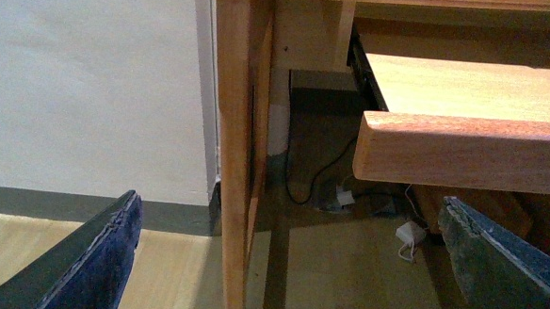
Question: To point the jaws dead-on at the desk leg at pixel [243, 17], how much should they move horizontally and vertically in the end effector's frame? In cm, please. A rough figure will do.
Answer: 2 to the left, 3 down

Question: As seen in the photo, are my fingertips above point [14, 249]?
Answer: yes

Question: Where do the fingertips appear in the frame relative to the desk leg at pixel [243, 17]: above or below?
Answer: below

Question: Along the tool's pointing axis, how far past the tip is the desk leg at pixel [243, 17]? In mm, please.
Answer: 335

